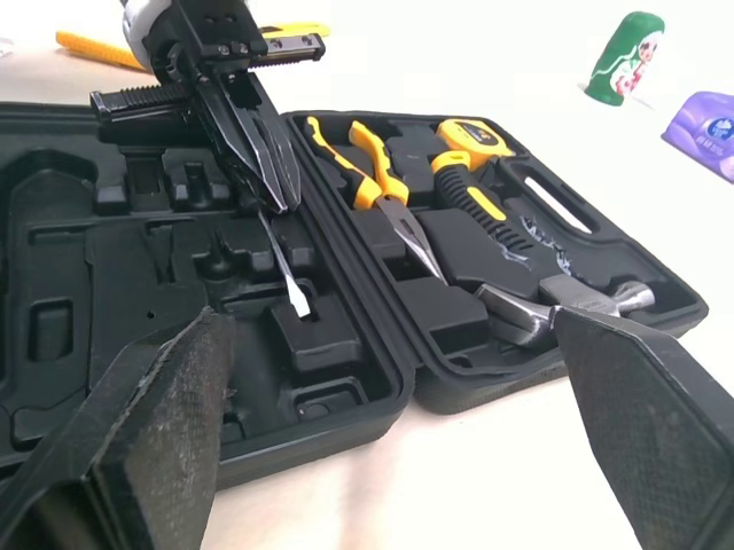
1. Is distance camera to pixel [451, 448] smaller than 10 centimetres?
no
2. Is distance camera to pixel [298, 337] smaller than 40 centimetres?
yes
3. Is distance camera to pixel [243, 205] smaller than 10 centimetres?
no
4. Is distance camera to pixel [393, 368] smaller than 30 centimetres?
yes
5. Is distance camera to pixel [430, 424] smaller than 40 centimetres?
yes
